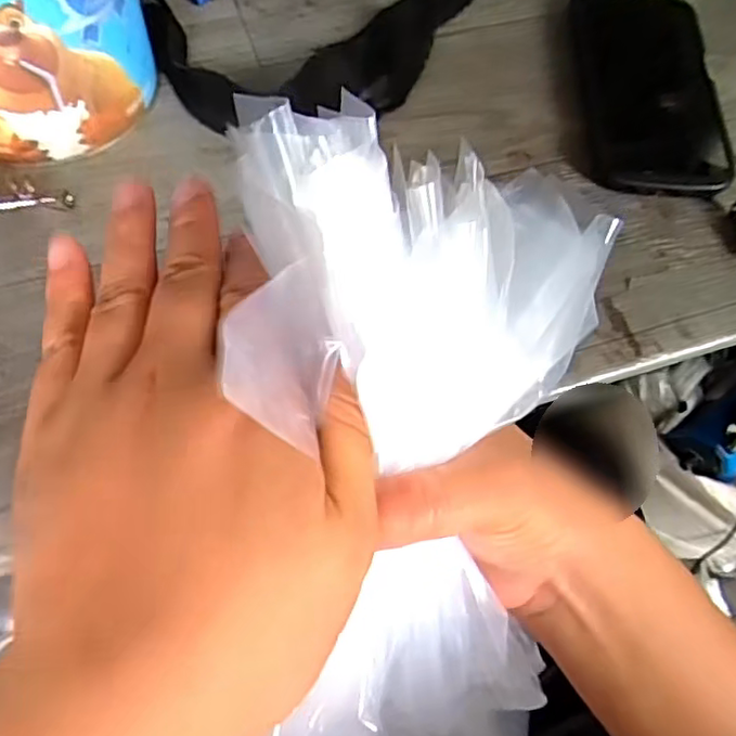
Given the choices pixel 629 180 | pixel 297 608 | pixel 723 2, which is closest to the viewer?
pixel 297 608

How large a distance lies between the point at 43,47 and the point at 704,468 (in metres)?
0.69

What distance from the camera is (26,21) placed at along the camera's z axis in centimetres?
30.8

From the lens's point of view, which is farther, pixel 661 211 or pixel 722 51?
pixel 722 51

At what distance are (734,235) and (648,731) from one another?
25.9cm

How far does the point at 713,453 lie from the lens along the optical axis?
70.9cm

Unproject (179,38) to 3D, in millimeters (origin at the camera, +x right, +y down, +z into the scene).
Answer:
(-112, -195, 412)

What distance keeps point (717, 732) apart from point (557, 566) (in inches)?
3.44

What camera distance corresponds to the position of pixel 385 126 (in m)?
0.40

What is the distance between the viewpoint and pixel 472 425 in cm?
19.2

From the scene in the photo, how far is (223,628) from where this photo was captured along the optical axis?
141 mm

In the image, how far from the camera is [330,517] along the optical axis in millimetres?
152

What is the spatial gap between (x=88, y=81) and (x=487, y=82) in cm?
22.5

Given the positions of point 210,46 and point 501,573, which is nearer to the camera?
point 501,573

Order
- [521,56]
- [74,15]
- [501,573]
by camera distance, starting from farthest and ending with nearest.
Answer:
[521,56] > [74,15] > [501,573]

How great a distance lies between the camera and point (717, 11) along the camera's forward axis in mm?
465

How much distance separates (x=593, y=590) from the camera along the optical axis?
0.761 feet

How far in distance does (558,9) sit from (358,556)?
42.1 centimetres

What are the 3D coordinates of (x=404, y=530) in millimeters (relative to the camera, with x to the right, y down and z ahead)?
(10, 42, 177)

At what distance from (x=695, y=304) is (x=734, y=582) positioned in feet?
2.75

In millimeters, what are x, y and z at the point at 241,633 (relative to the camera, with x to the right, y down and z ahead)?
(-27, 56, 142)

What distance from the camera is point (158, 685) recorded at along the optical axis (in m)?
0.13

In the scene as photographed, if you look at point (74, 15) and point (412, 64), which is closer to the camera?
point (74, 15)
